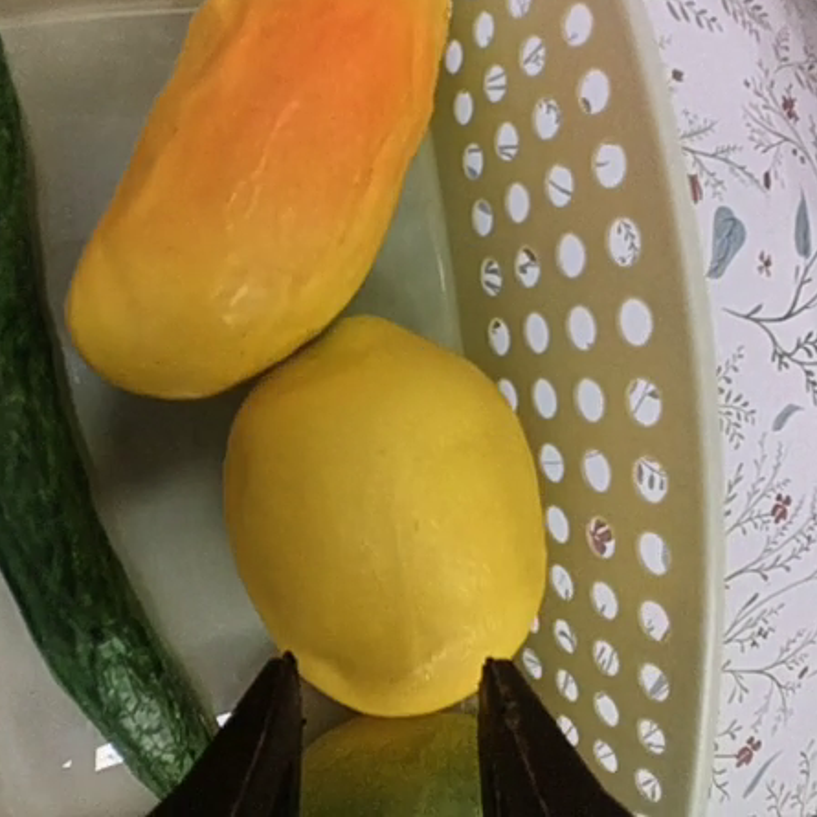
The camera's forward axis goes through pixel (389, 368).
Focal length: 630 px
Using camera axes x right, y down, z forward, what displacement in mm would take the gripper's fingertips to the yellow lemon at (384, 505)?
Answer:
-1, -28, 11
